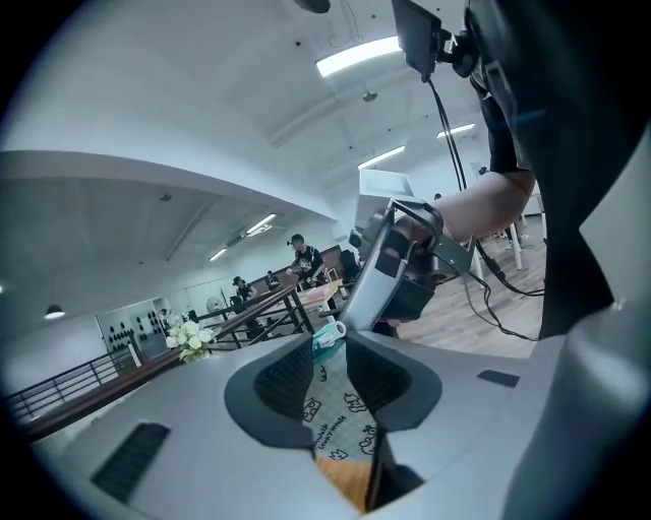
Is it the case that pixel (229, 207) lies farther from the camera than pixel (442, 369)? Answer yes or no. Yes.
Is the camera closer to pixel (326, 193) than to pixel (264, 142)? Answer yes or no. No.
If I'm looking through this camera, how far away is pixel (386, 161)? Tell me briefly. Roughly 3.90 meters.
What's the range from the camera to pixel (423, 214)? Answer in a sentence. I'd estimate 0.13 meters.
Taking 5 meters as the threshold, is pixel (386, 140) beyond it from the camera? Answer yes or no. No.
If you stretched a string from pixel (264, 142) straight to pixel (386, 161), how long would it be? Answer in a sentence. They're about 3.38 meters apart.
